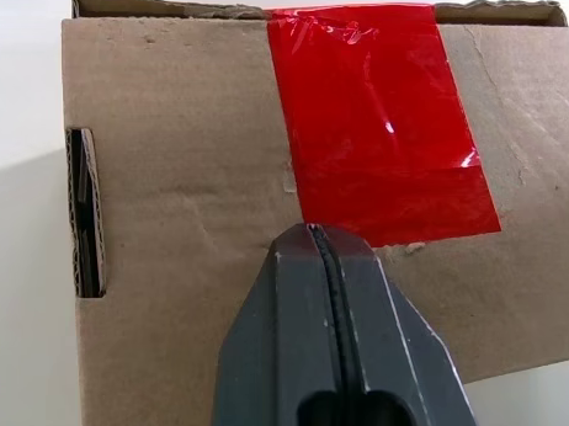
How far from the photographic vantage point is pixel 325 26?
0.116 m

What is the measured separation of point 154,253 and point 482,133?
0.080 metres

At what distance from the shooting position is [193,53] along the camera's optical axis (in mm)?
106

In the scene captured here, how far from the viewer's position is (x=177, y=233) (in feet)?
0.309

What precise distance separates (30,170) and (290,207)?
0.084 meters

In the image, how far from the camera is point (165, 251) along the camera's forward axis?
0.304 feet

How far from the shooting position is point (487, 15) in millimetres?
135

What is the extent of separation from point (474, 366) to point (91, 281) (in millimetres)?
76

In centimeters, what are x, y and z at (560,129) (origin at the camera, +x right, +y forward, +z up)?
(7.0, 12.1, 2.1)

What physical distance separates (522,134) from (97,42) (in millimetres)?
101

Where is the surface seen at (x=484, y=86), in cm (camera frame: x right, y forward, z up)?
(5.0, 12.0, 3.2)

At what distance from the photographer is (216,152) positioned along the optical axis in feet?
0.330

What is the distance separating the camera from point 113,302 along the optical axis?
8.8 centimetres

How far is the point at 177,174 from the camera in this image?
0.098 m

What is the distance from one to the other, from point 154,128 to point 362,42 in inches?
2.14

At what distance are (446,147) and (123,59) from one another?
7.5cm

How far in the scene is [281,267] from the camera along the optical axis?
8.3 centimetres

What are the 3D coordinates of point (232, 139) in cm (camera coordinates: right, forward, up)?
(-1.1, 10.2, 1.5)
